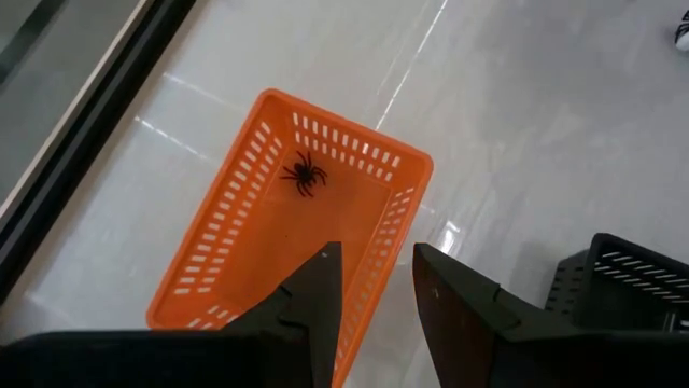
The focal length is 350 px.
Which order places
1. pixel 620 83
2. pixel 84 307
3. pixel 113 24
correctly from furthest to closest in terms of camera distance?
pixel 113 24, pixel 620 83, pixel 84 307

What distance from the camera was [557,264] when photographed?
9.90 inches

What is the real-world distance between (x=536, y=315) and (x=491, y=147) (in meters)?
0.224

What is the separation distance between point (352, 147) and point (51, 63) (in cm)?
143.2

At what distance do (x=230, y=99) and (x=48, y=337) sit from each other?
0.262m

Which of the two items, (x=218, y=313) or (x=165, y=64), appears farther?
(x=165, y=64)

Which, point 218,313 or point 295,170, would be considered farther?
point 295,170

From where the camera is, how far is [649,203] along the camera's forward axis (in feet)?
0.848

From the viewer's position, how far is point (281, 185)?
0.255 meters

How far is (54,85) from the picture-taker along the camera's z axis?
1.146m

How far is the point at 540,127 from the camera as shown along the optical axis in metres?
0.268

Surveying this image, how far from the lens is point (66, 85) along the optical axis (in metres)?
1.145

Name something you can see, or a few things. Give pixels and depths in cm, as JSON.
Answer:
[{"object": "orange tray", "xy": [215, 275], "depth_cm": 23.7}, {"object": "black tray", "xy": [635, 286], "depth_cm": 23.8}]

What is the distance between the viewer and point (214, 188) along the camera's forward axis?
0.657 feet

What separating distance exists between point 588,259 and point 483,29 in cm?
19.3

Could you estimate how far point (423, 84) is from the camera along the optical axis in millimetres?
274

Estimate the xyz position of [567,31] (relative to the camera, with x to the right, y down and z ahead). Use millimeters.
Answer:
(180, -135, 281)

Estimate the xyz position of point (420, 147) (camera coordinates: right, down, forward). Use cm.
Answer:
(5.6, -3.8, 26.6)
